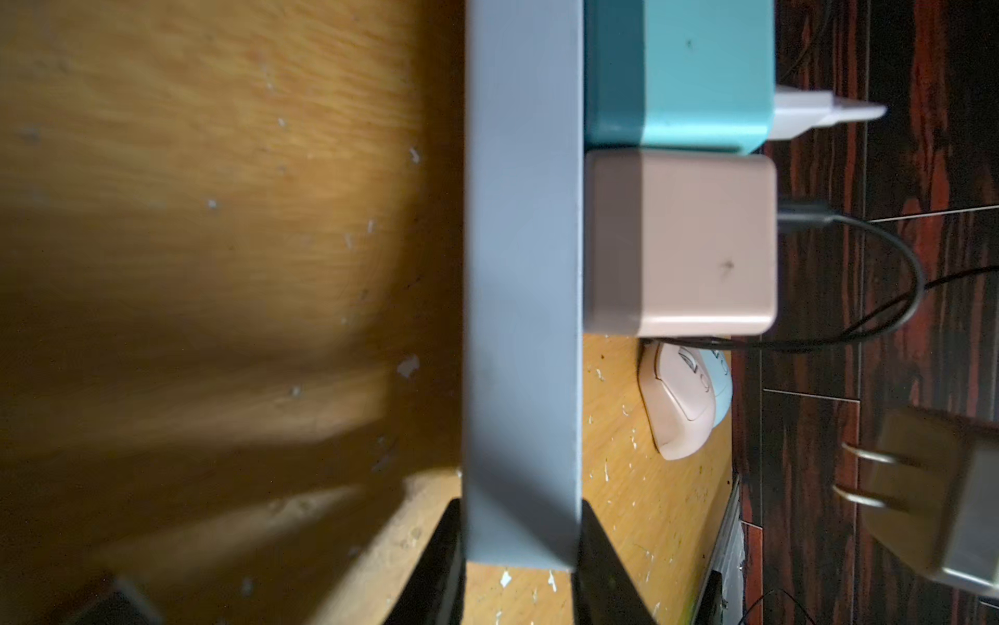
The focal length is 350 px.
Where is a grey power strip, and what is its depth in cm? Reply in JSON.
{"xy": [522, 454], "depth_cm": 7.9}
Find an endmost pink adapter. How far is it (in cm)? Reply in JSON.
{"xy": [681, 211], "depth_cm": 8.4}
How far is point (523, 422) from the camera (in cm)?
7.9
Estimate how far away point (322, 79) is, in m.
0.08
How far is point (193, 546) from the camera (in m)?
0.07
